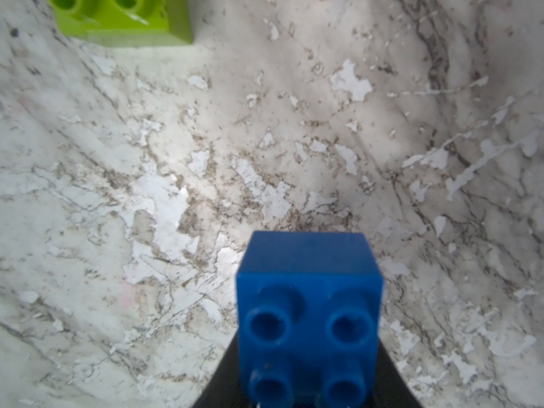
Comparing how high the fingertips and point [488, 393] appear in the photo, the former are higher.
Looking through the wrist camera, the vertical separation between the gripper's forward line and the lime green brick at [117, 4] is 98 millimetres up.
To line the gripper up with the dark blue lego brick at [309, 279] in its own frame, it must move 45 millimetres up.
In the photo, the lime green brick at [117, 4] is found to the left of the gripper.
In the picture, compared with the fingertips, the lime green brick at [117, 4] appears higher.
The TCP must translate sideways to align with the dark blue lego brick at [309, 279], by 2 millimetres to the right.
